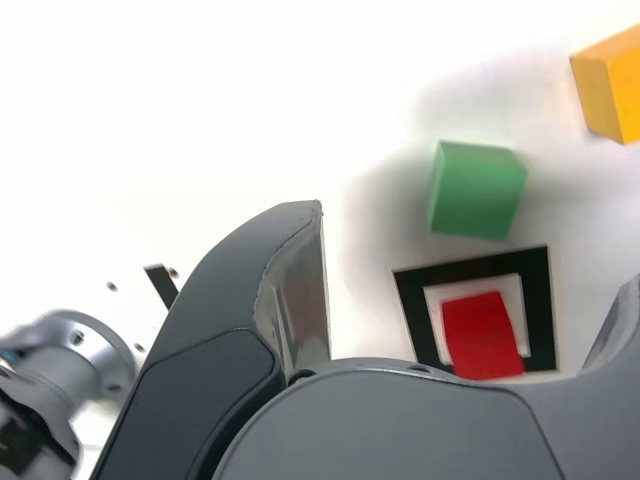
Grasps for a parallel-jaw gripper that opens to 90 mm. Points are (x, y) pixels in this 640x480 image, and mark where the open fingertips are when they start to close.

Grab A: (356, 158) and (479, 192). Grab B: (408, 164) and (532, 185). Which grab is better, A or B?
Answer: B

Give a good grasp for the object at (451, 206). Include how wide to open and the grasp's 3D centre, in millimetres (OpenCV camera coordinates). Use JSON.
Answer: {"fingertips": [[412, 174], [524, 191]], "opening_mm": 62, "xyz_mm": [85, -33, 221]}

